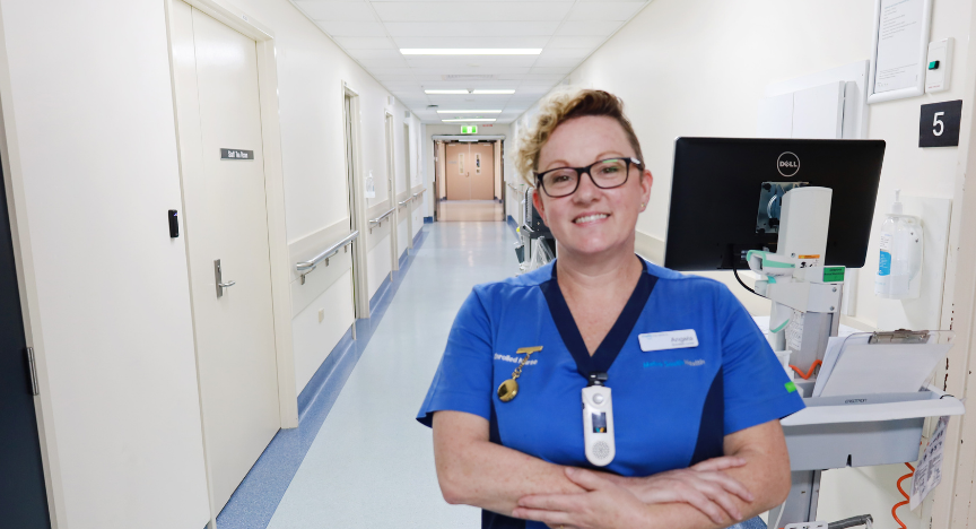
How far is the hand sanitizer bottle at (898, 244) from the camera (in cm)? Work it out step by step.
Opposite edges: (898, 190), (888, 298)
Physical size: about 32.1 cm
Size in pixels = sqrt((898 - 888)^2 + (298 - 190)^2) = 108 px
Focal length: about 580 px
Depth = focal length * physical size / size in pixels = 580 * 32.1 / 108 = 172.4 cm
